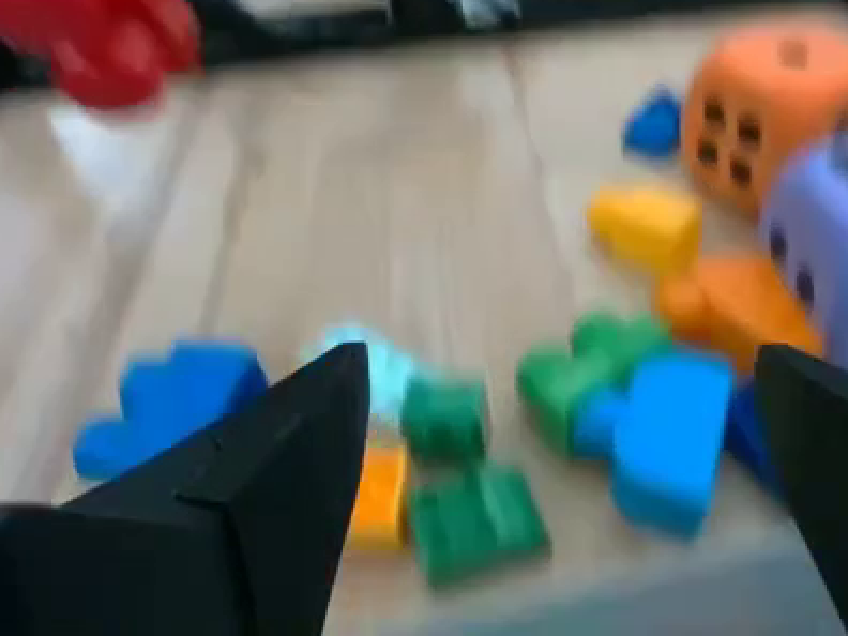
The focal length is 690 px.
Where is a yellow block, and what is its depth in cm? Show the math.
Location: (641, 217)
Edge pixels: (592, 231), (701, 231)
Span in pixels = 701 - 592 = 109 px
Actual span ≈ 5.7 cm
Distance from the camera = focal length · actual span / span in pixels = 690 · 5.7 / 109 = 36.1 cm
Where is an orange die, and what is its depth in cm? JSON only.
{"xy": [784, 91], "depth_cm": 34.6}
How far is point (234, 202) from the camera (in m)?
0.438
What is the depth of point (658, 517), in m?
0.252
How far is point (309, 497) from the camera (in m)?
0.080
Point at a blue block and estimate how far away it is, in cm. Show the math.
Location: (671, 431)
Edge pixels: (651, 528), (685, 351)
Span in pixels = √((685 - 651)² + (528 - 351)²) = 180 px
Actual span ≈ 6.9 cm
Distance from the camera = focal length · actual span / span in pixels = 690 · 6.9 / 180 = 26.4 cm
